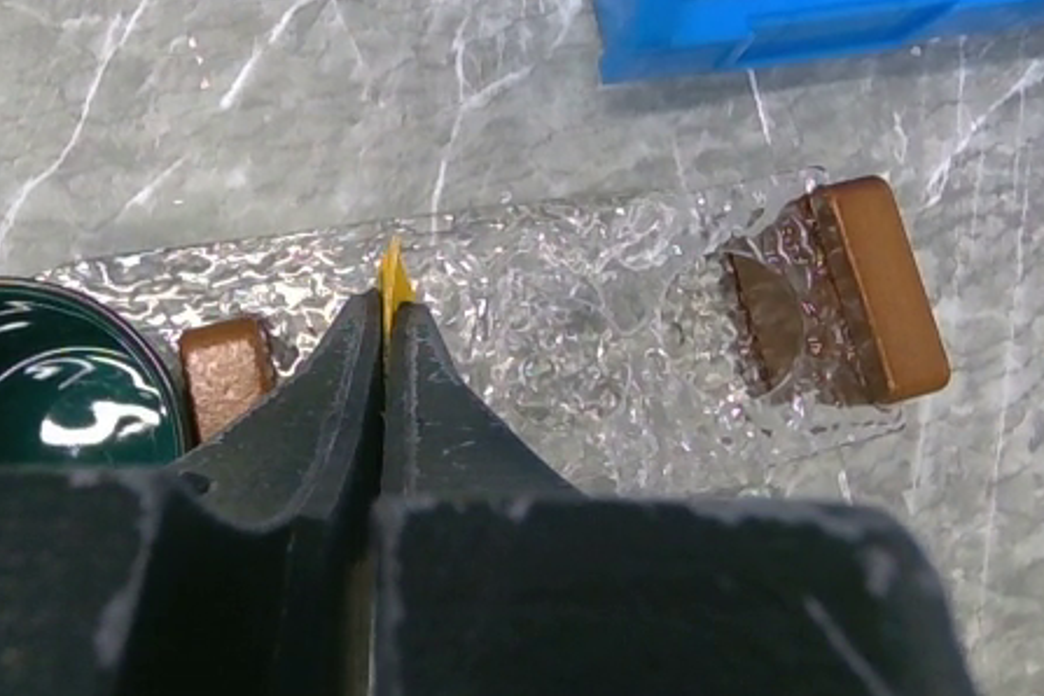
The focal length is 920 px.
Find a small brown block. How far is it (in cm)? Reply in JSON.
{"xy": [230, 367], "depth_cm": 21.5}
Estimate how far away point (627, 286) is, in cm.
31.6
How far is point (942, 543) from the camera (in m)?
0.31
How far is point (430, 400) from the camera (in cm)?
9.9
